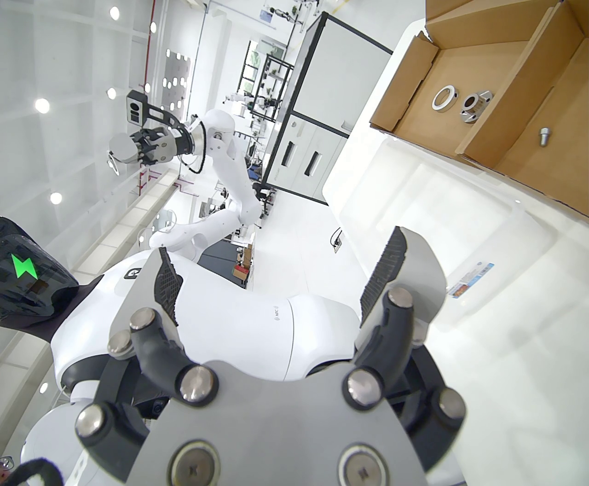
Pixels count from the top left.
<question>Please tell me the depth of the point at x=77, y=140 as seen from the camera.
(A) 444.8 cm (B) 237.5 cm</question>
<answer>(A) 444.8 cm</answer>
<question>Please tell me the depth of the point at x=259, y=300 as seen from the camera.
(A) 24.1 cm (B) 52.3 cm (C) 113.4 cm</question>
<answer>(B) 52.3 cm</answer>
<question>Please tell me the depth of the point at x=342, y=172 as seen from the camera.
(A) 79.8 cm (B) 114.7 cm</question>
<answer>(A) 79.8 cm</answer>
